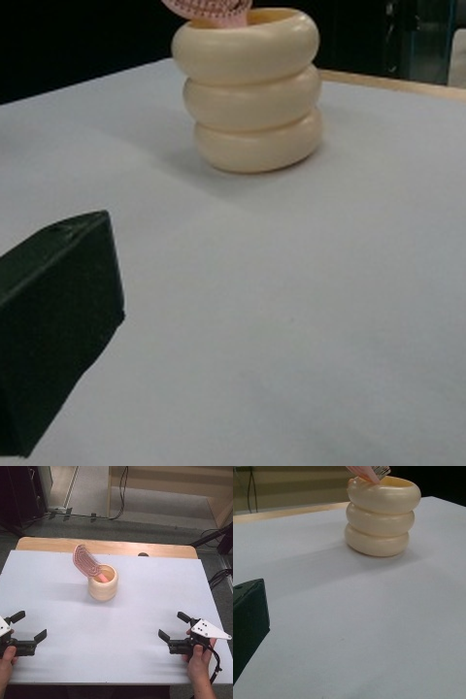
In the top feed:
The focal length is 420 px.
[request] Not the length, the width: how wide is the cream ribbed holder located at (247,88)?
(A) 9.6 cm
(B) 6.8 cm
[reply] A
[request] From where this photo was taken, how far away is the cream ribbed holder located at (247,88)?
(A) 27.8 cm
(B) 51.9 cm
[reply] A
